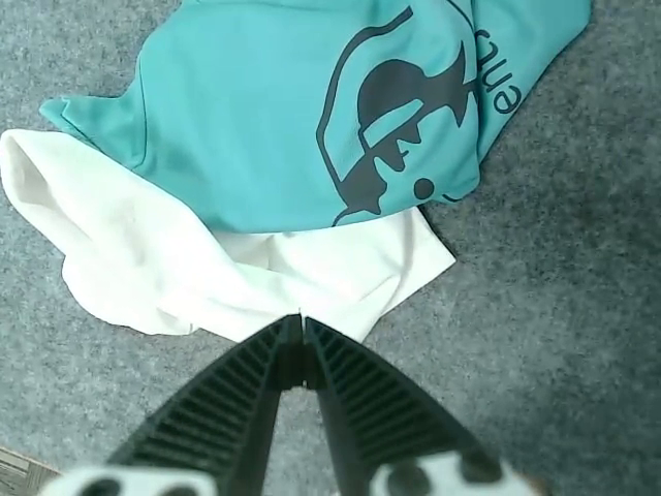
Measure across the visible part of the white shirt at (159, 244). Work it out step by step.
Real span ~ 17.6 cm
Endpoints: (22, 216), (407, 297)
Span in the image = sqrt((407 - 22)**2 + (297 - 216)**2) = 393 px
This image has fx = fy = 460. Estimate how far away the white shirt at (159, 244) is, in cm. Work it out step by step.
Depth = focal length * real span / span in the image = 460 * 17.6 / 393 = 20.6 cm
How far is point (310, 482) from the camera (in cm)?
25.8
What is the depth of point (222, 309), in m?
0.22
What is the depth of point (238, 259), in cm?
23.0
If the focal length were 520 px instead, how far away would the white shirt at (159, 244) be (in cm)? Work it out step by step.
Depth = focal length * real span / span in the image = 520 * 17.6 / 393 = 23.3 cm
